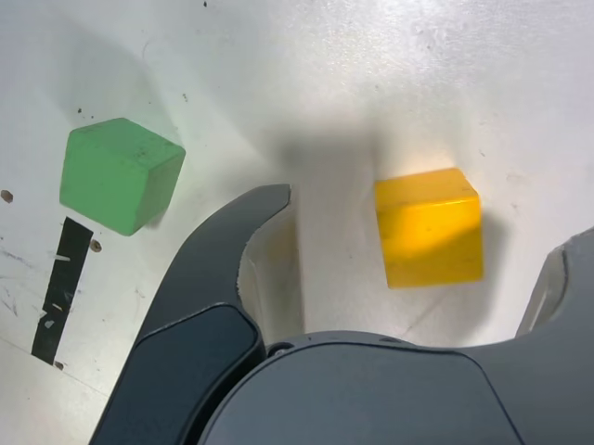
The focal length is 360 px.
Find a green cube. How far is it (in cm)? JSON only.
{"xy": [120, 173], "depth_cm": 16.5}
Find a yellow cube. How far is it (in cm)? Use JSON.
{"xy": [427, 227], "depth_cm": 14.9}
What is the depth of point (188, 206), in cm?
21.3
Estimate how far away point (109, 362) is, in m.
0.285
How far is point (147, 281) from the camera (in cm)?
24.3
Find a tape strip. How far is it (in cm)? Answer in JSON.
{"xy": [60, 290], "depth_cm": 26.1}
